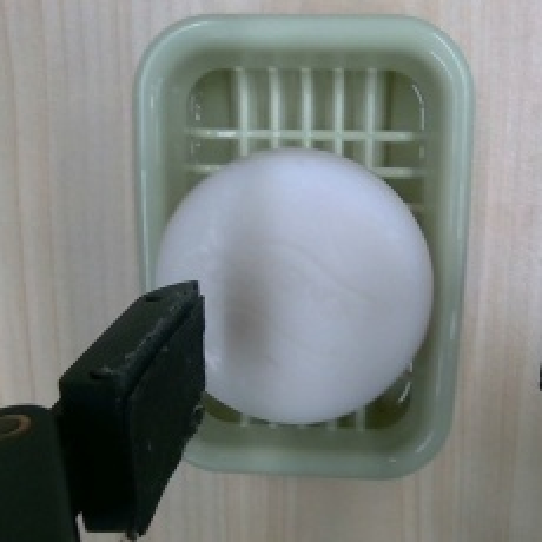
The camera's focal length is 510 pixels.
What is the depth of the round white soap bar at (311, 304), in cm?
11.5
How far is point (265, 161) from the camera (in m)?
0.110
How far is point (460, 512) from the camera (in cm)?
18.2
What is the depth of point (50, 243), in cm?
16.9
